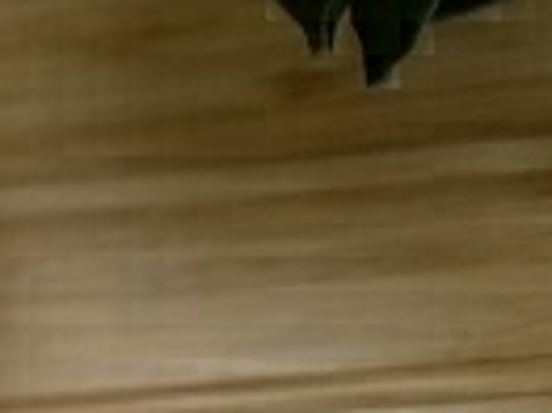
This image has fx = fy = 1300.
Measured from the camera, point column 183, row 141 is 32.2cm away.
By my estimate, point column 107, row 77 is 32.3cm from the camera.
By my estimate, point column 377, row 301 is 31.9cm from the camera.
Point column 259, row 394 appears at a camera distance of 31.5cm.
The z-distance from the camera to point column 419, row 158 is 32.3cm.
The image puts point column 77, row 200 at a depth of 31.9cm.
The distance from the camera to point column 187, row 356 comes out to 31.6cm.
